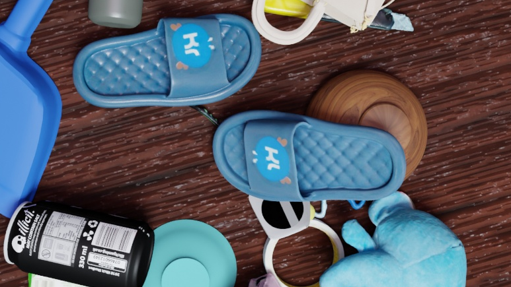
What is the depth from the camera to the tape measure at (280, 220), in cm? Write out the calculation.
Opposite edges: (252, 208), (312, 214)
Physical size parallel to the image plane ~ 7.0 cm
Size in pixels = sqrt((312 - 252)**2 + (214 - 208)**2) = 60 px
Focal length ~ 610 px
Depth = focal length * physical size / size in pixels = 610 * 7.0 / 60 = 71.2 cm
